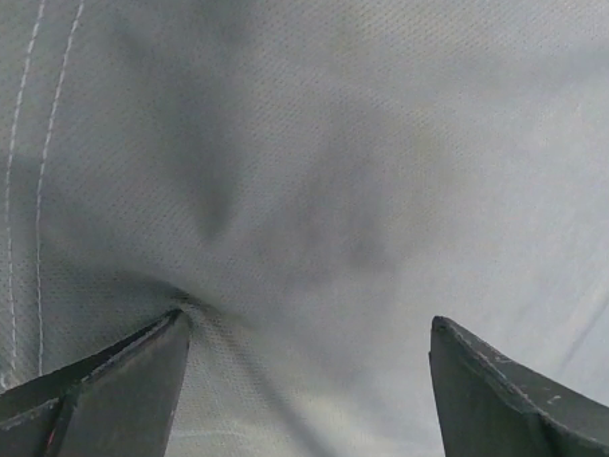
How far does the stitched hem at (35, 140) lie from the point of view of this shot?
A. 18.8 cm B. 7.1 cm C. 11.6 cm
C
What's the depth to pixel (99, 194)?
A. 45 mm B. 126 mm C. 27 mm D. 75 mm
B
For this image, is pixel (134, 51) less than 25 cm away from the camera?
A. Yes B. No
A
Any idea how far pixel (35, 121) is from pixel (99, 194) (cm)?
2.1 cm
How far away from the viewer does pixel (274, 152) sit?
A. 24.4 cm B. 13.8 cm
B
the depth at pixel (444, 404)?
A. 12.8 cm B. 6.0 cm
A
